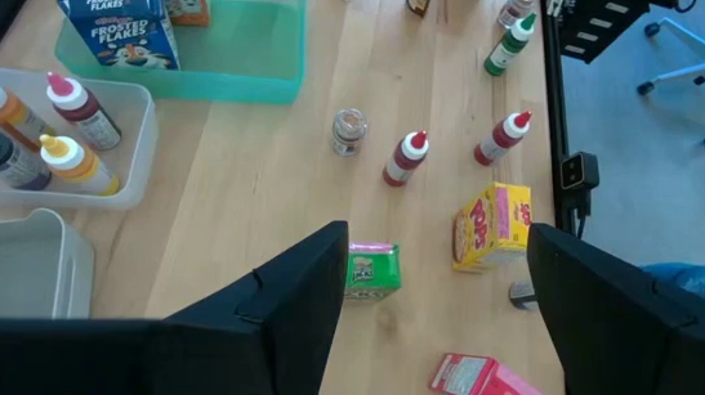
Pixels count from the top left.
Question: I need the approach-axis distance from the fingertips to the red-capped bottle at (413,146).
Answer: The red-capped bottle at (413,146) is 0.335 m ahead.

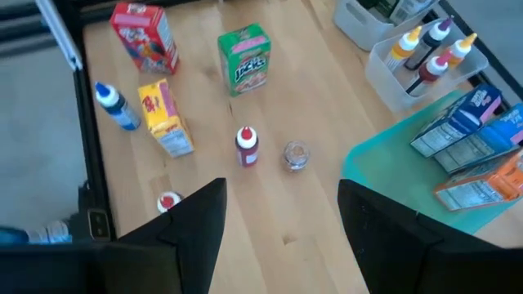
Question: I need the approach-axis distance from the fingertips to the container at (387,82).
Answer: The container at (387,82) is 0.390 m ahead.

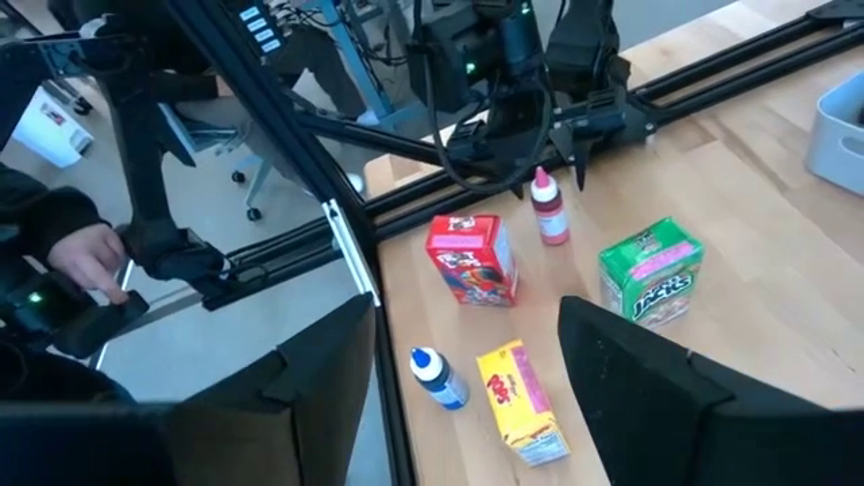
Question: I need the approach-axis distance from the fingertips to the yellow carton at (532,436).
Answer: The yellow carton at (532,436) is 0.159 m ahead.

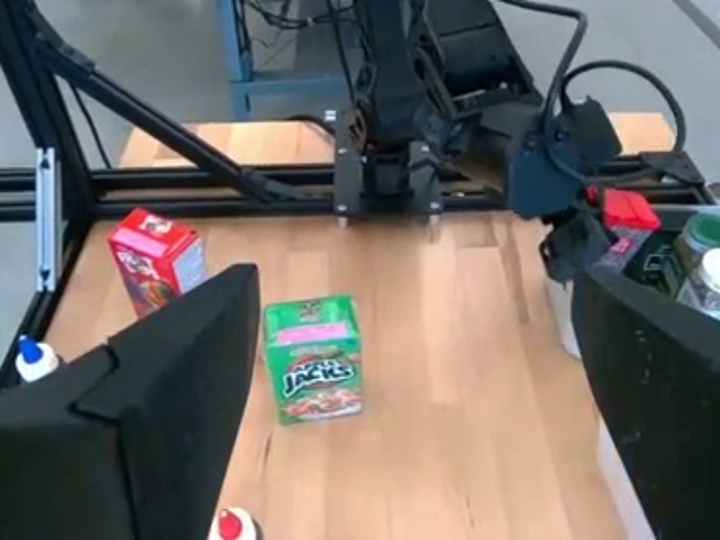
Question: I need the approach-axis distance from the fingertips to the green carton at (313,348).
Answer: The green carton is 0.311 m ahead.

